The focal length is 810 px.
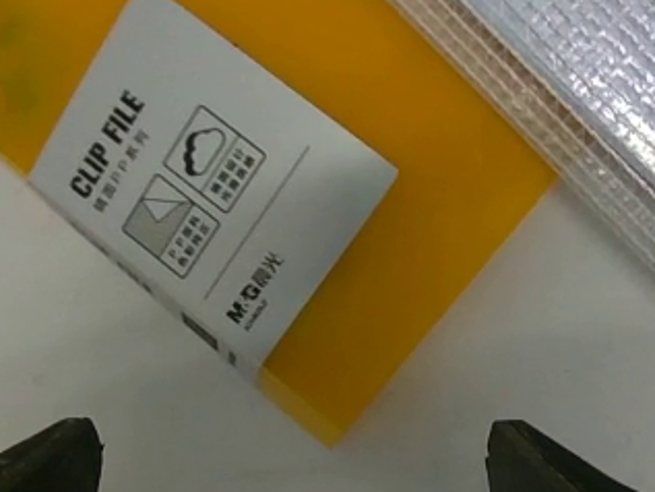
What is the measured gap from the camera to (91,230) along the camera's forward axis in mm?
187

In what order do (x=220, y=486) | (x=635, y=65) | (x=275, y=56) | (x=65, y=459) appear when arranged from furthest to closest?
(x=220, y=486), (x=275, y=56), (x=635, y=65), (x=65, y=459)

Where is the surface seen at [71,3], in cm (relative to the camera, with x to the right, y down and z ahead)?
(-5.8, -5.4, 18.8)

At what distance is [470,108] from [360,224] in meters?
0.032

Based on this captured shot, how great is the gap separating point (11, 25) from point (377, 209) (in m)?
0.097

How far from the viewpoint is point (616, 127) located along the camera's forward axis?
0.155 metres

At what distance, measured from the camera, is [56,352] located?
0.211 meters

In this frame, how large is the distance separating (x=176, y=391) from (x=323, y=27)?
0.094m

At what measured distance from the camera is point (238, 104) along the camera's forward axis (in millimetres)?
175

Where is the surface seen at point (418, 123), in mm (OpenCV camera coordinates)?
(18, -24, 167)

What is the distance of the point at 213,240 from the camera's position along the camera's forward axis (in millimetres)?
178

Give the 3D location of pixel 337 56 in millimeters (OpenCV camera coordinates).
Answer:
(2, -38, 170)

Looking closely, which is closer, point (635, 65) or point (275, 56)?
point (635, 65)

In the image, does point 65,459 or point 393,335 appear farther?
point 393,335

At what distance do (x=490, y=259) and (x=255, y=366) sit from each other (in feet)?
0.185

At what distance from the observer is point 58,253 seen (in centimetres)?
20.6

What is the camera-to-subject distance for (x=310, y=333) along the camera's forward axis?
18.0cm

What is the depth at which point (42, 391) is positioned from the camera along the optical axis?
0.214 m

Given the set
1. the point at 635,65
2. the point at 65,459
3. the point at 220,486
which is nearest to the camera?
the point at 65,459

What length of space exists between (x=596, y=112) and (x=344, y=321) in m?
0.066

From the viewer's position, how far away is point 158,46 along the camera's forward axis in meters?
0.179

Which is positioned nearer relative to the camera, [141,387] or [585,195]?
[585,195]

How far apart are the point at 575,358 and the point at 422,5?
7.7cm
